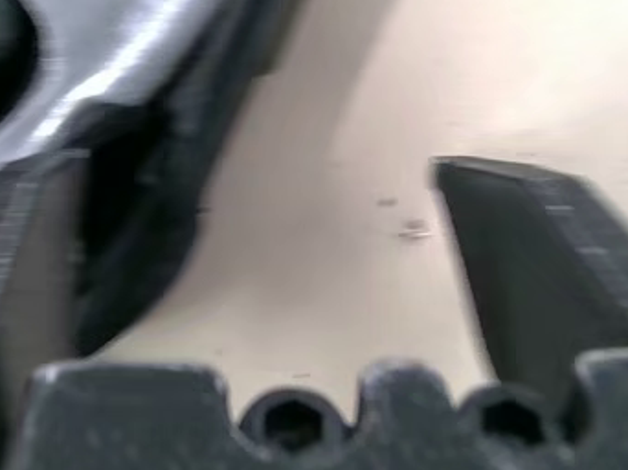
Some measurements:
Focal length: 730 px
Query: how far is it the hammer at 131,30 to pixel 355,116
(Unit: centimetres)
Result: 4.0 cm
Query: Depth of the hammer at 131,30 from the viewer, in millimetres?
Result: 105 mm
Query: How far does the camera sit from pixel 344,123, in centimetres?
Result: 12.2 cm
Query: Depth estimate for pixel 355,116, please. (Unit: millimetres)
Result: 122 mm
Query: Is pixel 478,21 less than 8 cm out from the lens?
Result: no
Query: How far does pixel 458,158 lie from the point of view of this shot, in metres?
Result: 0.116 m
